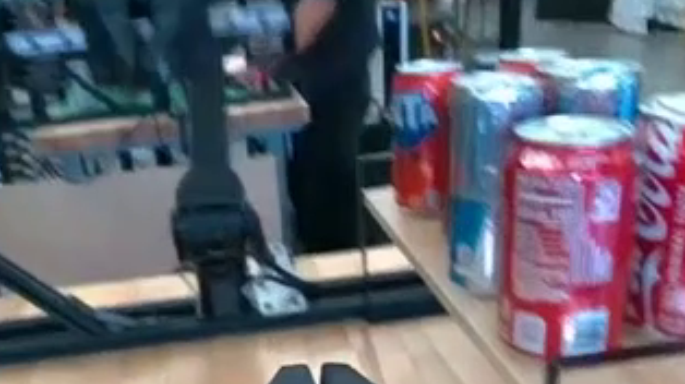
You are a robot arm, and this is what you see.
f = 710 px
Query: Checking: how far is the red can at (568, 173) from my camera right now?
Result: Roughly 13.0 inches from the viewpoint.
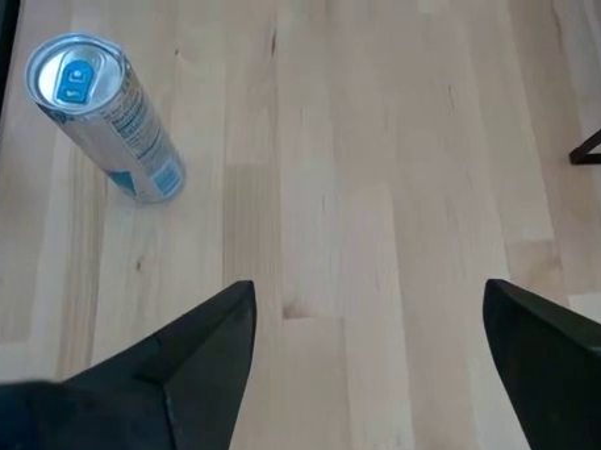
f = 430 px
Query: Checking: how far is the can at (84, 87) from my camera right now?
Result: Roughly 8.9 inches from the viewpoint.
